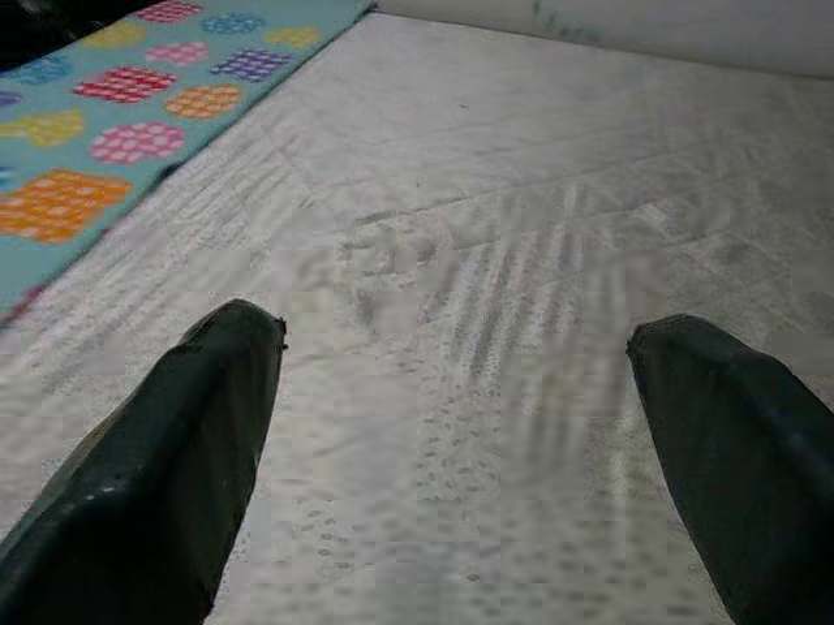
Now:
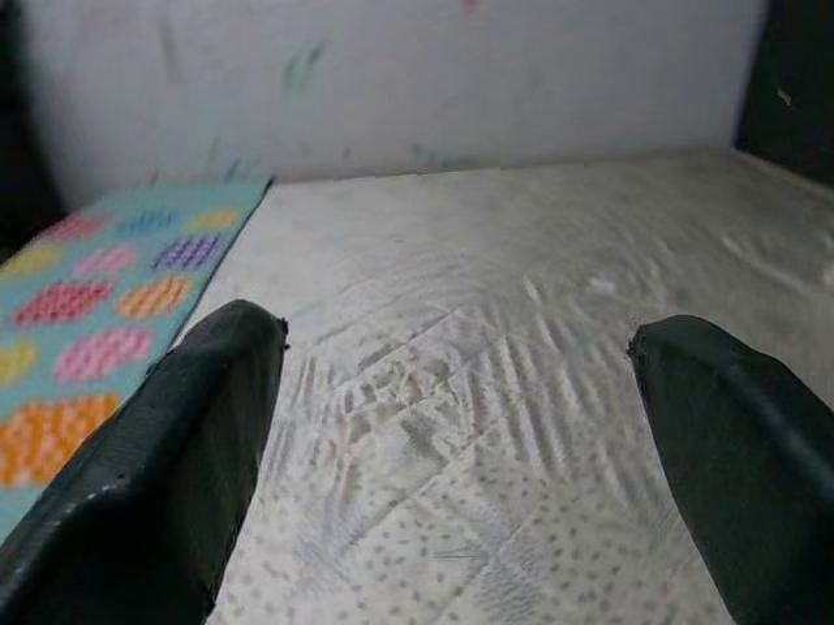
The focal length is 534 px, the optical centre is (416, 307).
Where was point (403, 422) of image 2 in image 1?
[361, 288]
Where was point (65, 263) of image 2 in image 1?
[144, 47]
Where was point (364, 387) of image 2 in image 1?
[344, 243]
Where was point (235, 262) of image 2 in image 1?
[293, 86]
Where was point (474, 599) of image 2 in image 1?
[332, 464]
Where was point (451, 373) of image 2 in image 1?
[435, 256]
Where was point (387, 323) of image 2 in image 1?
[402, 188]
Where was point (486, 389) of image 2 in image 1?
[459, 282]
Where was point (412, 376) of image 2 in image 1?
[395, 248]
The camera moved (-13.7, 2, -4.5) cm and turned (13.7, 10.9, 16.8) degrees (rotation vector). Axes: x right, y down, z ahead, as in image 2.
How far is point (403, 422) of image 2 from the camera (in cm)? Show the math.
Match in image 1: (361, 288)
Lens distortion: small
With the camera's turn undone = (361, 288) rotated by (-13.7, -10.9, -16.8) degrees = (269, 451)
Shift in x = 269 − 403 = -134 px
Pixels from centre = 269 − 416 = -147 px
Depth = (focal length × move right − pixels from centre × move ahead) ÷ shift = (534 × (-13.7) − (-147) × (-4.5)) ÷ (-134) = (-7315.8 − 661.5) ÷ (-134) = -7977.3 ÷ (-134) = 59.5 cm
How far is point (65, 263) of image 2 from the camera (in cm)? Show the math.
Match in image 1: (144, 47)
Lens distortion: small
With the camera's turn undone = (144, 47) rotated by (-13.7, -10.9, -16.8) degrees = (-25, 273)
Shift in x = -25 − 65 = -90 px
Pixels from centre = -25 − 416 = -441 px
Depth = (focal length × move right − pixels from centre × move ahead) ÷ shift = (534 × (-13.7) − (-441) × (-4.5)) ÷ (-90) = (-7315.8 − 1984.5) ÷ (-90) = -9300.3 ÷ (-90) = 103.3 cm
